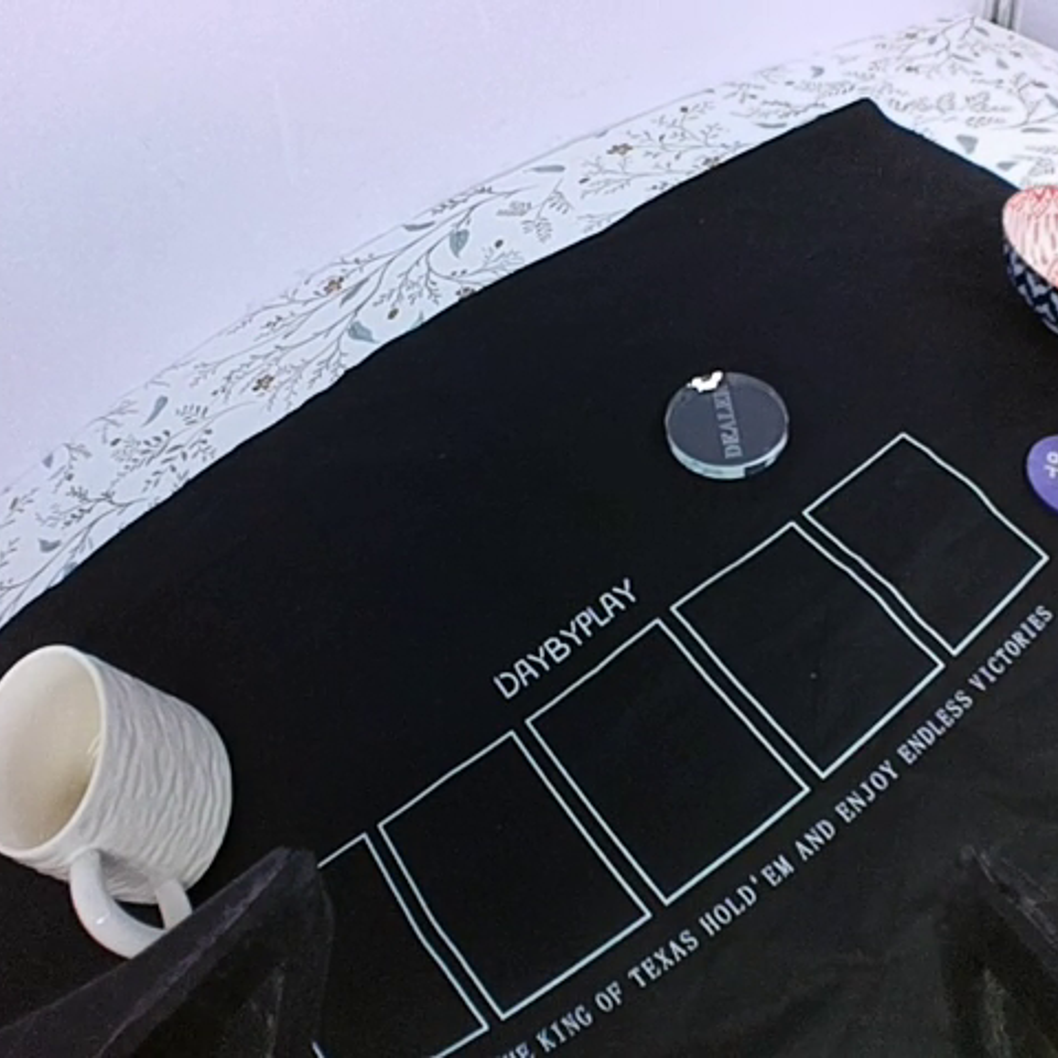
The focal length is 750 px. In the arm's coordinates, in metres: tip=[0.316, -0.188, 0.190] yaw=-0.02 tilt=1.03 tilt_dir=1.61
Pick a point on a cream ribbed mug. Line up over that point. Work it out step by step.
Cream ribbed mug: pixel (115, 754)
Where the gripper would land: (685, 934)
Error right in the image ≈ -0.205 m
Error up in the image ≈ 0.043 m
Image right, in the arm's axes = (cos(yaw), sin(yaw)) = (cos(-0.02), sin(-0.02)) = (1.000, -0.020)
Image up, in the arm's axes = (-sin(yaw), cos(yaw)) = (0.020, 1.000)
Move = error right × image right + error up × image up = -0.205 × (1.000, -0.020) + 0.043 × (0.020, 1.000) = (-0.204, 0.047) m
Target = tip + move = (0.316, -0.188) + (-0.204, 0.047) = (0.112, -0.141) m
Distance to move = √((-0.204)² + 0.047²) = 0.209 m
Already lined up (within 0.02 m)? 0.209 ≥ 0.02, so no
